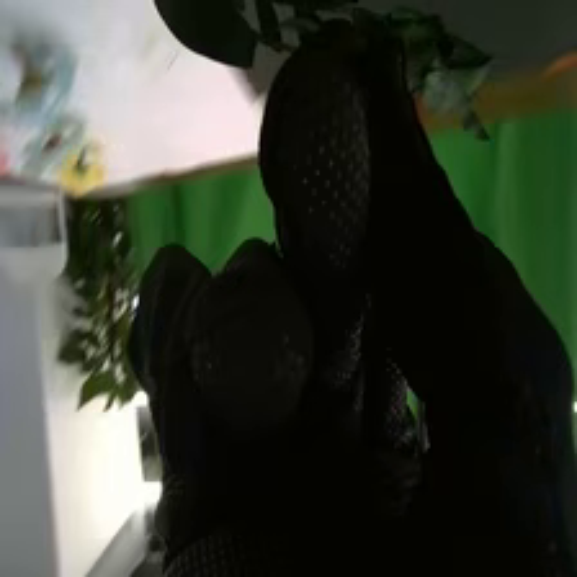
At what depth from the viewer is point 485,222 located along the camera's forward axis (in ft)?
3.621

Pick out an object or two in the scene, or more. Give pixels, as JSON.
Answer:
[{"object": "leafy sprig", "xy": [454, 73]}]

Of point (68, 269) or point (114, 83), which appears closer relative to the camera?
point (114, 83)

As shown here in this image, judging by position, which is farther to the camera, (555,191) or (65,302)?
(65,302)

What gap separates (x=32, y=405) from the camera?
2.368 m

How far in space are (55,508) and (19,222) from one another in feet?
4.483

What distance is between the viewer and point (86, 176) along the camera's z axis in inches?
11.23

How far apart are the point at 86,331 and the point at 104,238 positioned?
20.12 inches

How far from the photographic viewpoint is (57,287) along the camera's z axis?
8.082 feet

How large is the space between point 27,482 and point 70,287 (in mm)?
961

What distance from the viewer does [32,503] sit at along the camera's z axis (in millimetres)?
2416

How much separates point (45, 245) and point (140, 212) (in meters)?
1.502

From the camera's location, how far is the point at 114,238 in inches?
102.21

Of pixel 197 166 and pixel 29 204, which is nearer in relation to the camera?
pixel 197 166

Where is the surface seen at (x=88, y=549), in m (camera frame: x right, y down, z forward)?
(-1.971, 1.445, 2.808)

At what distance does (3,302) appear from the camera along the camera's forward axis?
2314mm

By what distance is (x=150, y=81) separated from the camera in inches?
8.18

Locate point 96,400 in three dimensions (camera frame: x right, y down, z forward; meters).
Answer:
(-1.933, 0.638, 2.866)
